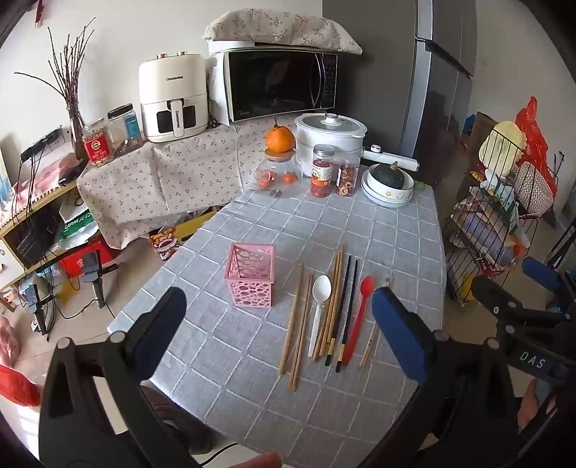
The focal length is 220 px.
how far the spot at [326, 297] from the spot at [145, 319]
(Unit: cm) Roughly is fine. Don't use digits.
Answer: thirty-seven centimetres
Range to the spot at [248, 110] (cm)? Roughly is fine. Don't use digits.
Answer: sixty-five centimetres
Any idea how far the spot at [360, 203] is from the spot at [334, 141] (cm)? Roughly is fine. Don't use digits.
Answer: nineteen centimetres
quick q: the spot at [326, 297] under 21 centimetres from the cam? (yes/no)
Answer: no
